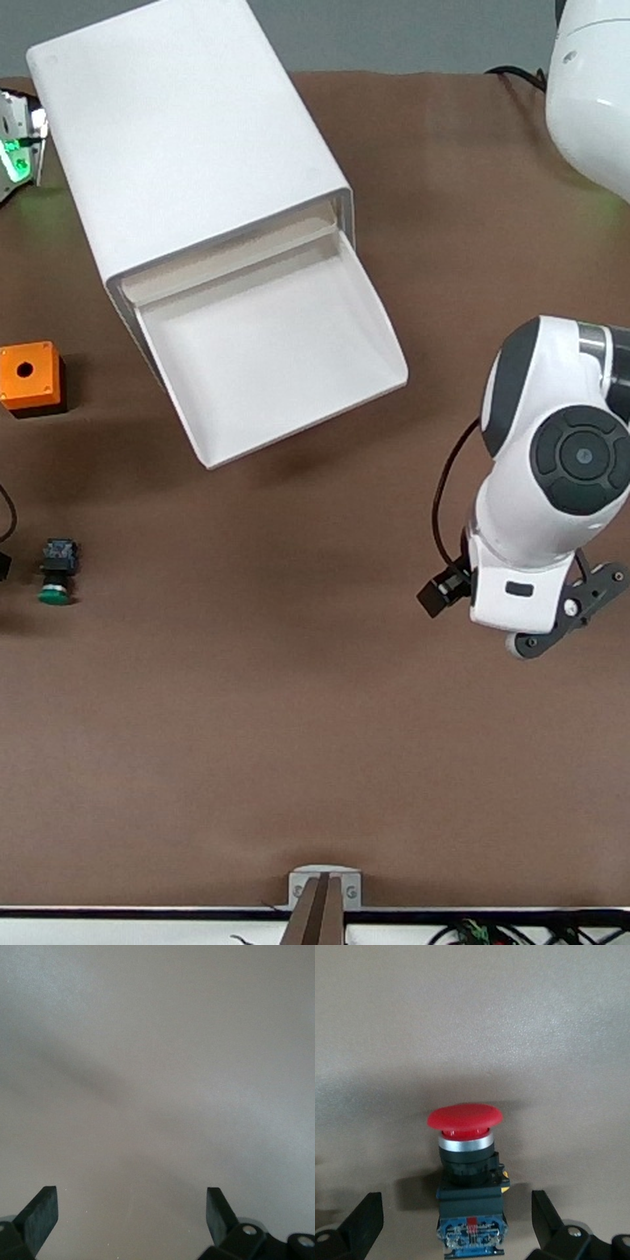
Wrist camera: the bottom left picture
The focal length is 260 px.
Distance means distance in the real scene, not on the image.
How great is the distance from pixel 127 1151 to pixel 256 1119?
0.172 m

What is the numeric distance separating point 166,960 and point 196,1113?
0.184m

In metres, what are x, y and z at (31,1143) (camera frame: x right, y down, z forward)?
(-0.164, 0.052, 0.322)

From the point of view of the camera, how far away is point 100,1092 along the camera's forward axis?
1.033 ft

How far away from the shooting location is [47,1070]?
306 millimetres

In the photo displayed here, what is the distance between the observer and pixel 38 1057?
30.3cm

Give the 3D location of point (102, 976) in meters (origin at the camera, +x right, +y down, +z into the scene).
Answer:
(-0.064, -0.146, 0.291)

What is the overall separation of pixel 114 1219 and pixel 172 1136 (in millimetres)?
144

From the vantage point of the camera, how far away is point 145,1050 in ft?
1.013

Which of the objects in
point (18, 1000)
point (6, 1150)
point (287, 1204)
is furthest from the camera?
point (287, 1204)

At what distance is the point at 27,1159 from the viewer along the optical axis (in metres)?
0.325

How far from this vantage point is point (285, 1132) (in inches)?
13.27

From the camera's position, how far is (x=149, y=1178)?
33.9cm

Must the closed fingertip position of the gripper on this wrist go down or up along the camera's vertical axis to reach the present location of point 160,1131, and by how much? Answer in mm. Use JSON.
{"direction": "up", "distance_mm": 26}

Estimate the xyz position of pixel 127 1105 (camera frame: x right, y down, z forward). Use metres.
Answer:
(-0.038, 0.005, 0.320)

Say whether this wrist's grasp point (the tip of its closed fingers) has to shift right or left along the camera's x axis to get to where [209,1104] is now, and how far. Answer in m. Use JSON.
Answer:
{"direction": "right", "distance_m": 0.082}

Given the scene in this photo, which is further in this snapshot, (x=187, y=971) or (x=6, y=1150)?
(x=6, y=1150)

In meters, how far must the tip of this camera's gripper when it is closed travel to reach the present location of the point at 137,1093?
0.172

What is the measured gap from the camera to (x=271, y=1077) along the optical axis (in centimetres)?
32.3

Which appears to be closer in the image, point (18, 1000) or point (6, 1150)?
point (18, 1000)

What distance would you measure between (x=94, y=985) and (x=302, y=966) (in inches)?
9.56

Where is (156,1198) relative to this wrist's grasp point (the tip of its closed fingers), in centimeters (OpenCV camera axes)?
(1.5, 6.6, 18.1)

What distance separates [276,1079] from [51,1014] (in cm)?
28.5

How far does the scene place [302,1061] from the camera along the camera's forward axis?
1.055 ft

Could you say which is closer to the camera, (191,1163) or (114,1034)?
(114,1034)

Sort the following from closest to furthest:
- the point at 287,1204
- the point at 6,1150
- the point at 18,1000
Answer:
the point at 18,1000 → the point at 6,1150 → the point at 287,1204

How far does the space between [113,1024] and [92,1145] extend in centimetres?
15.4
